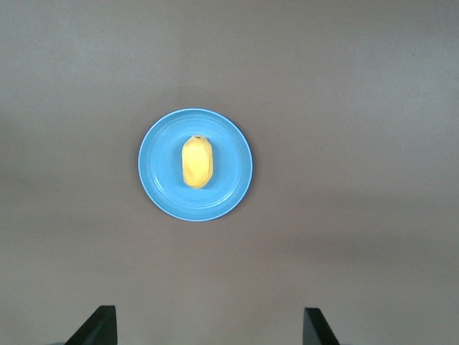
Measured across, the plate comes to 19.9 centimeters.
The potato measures 4.9 centimeters across.
In this image, the depth of the plate is roughly 57.3 centimeters.
